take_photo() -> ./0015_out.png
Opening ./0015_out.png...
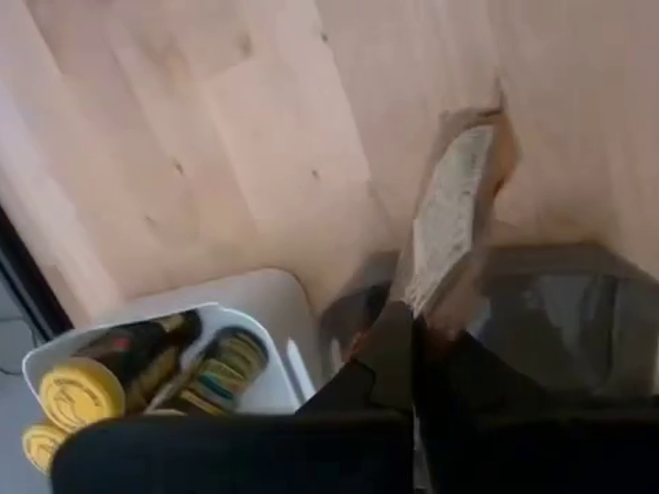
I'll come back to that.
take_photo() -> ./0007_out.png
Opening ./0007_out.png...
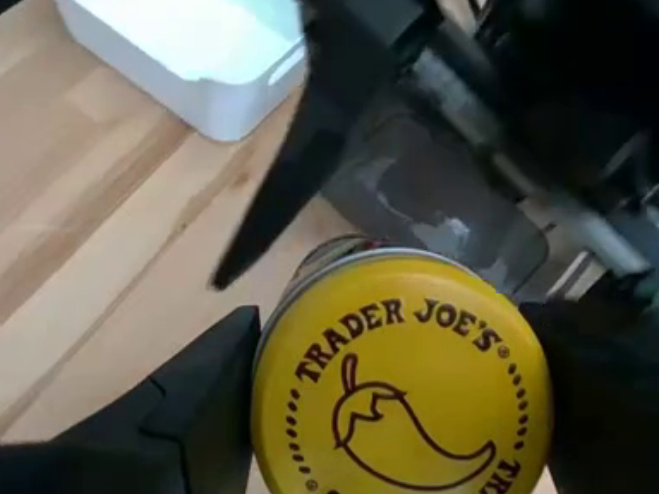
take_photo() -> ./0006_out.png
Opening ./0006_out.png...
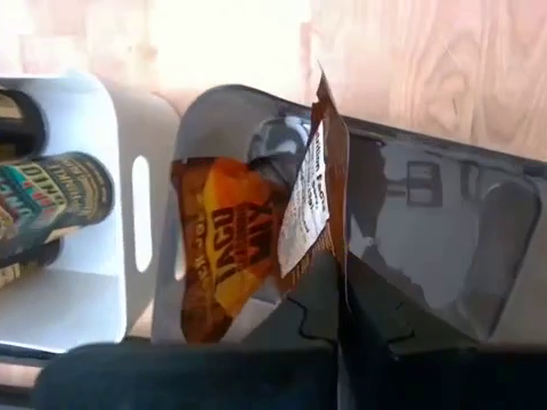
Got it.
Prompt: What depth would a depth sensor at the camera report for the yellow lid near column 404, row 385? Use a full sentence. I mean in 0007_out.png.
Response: The distance between the camera and the yellow lid near column 404, row 385 comes out to 8.1 cm.

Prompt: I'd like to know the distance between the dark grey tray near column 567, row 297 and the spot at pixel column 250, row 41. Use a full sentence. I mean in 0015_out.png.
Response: The straight-line distance between the dark grey tray near column 567, row 297 and the spot at pixel column 250, row 41 is 26.8 cm.

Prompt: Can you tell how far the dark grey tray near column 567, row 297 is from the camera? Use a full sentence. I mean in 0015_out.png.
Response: The camera depth at the dark grey tray near column 567, row 297 is 29.3 cm.

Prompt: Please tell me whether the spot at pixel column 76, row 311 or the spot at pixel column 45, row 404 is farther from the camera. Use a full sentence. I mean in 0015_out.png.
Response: Seen from the camera, of the spot at pixel column 76, row 311 and the spot at pixel column 45, row 404 the further one is the spot at pixel column 76, row 311.

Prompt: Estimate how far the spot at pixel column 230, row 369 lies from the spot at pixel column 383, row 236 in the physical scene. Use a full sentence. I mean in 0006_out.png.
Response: The real-world distance between the spot at pixel column 383, row 236 and the spot at pixel column 230, row 369 is approximately 20.3 cm.

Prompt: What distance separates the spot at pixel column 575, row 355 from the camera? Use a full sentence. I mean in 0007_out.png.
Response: Seen from the camera, the spot at pixel column 575, row 355 lies at a depth of 8.3 cm.

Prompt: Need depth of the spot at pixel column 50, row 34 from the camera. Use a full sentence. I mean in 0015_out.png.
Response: From the lens, the spot at pixel column 50, row 34 is about 31.2 cm away.

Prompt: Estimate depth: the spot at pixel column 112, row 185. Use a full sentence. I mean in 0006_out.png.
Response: By my estimate, the spot at pixel column 112, row 185 is 24.6 cm from the camera.

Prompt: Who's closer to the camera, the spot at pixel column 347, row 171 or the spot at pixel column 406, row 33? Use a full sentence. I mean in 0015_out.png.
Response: Of the two, the spot at pixel column 347, row 171 and the spot at pixel column 406, row 33, the one nearest the camera is the spot at pixel column 406, row 33.

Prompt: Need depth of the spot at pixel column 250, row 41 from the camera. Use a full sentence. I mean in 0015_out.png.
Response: From the lens, the spot at pixel column 250, row 41 is about 28.3 cm away.

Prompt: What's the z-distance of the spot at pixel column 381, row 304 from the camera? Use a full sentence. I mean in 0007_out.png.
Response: The z-distance from the camera to the spot at pixel column 381, row 304 is 7.9 cm.

